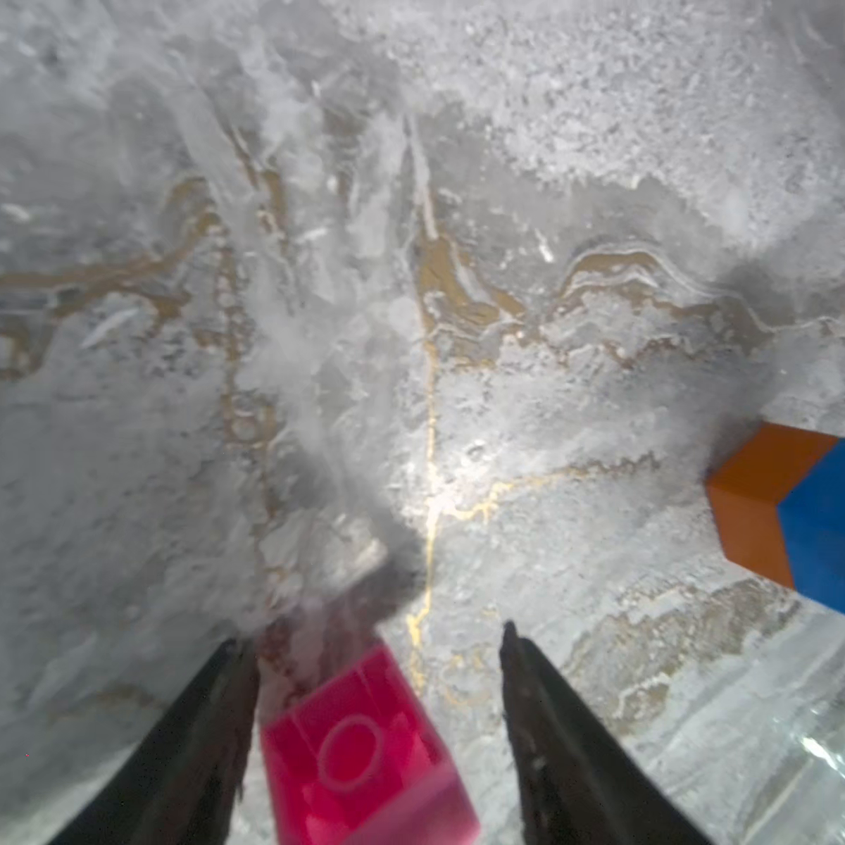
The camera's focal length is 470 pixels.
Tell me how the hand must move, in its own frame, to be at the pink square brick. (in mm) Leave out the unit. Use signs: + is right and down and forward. -3, 5, -17
